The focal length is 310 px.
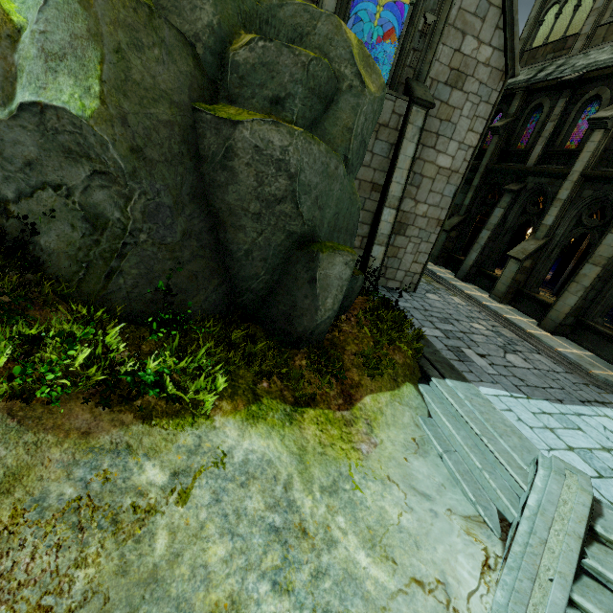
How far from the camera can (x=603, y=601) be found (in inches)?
143

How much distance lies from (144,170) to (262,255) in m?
2.42

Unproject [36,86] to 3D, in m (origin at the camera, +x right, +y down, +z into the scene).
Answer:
(-3.39, -2.77, 3.86)

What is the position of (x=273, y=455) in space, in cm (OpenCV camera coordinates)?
(-48, 216, 445)

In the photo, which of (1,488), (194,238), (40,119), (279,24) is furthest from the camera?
(279,24)

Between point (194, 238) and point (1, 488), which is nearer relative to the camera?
point (1, 488)

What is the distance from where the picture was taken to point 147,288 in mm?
4965

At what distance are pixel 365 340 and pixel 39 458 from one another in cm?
578

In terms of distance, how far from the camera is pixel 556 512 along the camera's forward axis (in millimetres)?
4121

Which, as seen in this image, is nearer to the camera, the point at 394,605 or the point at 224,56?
the point at 394,605

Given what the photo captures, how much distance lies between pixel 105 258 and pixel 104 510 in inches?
130

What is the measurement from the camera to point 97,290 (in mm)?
4543

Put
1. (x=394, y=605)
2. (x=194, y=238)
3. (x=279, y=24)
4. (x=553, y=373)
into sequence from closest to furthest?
(x=394, y=605) < (x=194, y=238) < (x=279, y=24) < (x=553, y=373)

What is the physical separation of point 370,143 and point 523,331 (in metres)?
8.34

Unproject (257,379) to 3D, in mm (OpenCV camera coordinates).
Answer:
(-881, 1309, 5477)

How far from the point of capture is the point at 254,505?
3.81 meters

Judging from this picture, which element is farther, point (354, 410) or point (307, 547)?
point (354, 410)

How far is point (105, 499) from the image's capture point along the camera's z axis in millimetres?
3092

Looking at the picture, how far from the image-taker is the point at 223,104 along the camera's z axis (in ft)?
18.8

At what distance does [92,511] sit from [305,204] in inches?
206

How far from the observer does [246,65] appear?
216 inches

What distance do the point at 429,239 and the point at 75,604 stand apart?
40.4 feet

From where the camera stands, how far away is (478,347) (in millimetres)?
8984
